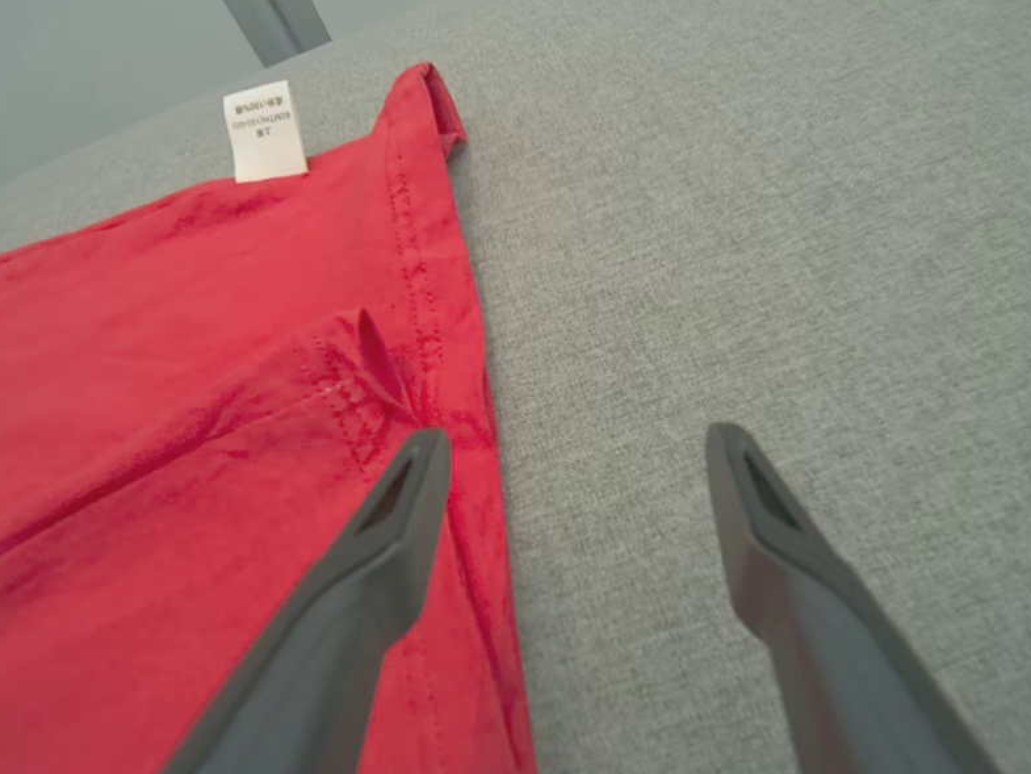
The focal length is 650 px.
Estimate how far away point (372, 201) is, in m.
0.190
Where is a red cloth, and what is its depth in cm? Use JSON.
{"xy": [112, 418], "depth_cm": 17.9}
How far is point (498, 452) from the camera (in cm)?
14.6
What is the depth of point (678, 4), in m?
0.256
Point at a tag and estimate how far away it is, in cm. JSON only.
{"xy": [264, 129], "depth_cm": 22.7}
